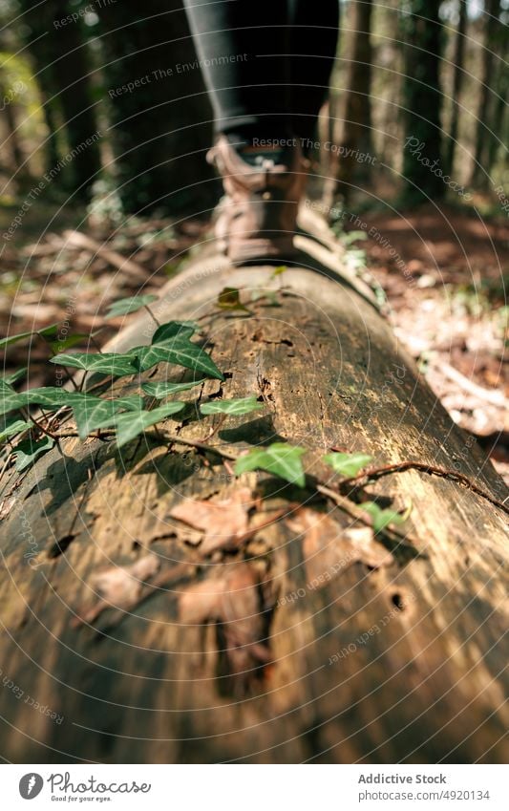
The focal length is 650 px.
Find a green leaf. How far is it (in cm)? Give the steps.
Location: (178, 357)
Endpoints: (132, 351), (215, 364)
Span in the image = sqrt((215 - 132)^2 + (364 - 351)^2) = 84 px
True span: about 6.0 cm
Depth = focal length * true span / span in the image = 650 * 6.0 / 84 = 46.4 cm
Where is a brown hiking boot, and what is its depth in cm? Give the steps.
Location: (258, 202)
Endpoints: (259, 258), (264, 153)
Span in the image = sqrt((264 - 259)^2 + (258 - 153)^2) = 105 px
True span: about 11.7 cm
Depth = focal length * true span / span in the image = 650 * 11.7 / 105 = 72.4 cm
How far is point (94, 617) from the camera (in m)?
0.324
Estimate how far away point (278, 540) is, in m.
0.342
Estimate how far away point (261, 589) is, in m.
0.326
